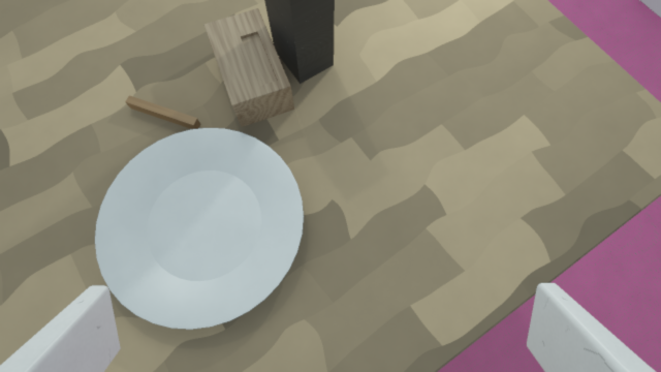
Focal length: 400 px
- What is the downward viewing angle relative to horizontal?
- Approximately 70 deg
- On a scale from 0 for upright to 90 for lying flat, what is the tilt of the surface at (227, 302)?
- Approximately 73 deg
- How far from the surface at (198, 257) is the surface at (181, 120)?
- Approximately 15.4 cm
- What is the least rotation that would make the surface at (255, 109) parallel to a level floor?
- Approximately 90 deg
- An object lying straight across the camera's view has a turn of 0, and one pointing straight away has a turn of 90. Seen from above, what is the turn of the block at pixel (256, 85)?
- Approximately 69 deg
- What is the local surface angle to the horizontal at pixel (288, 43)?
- Approximately 90 deg
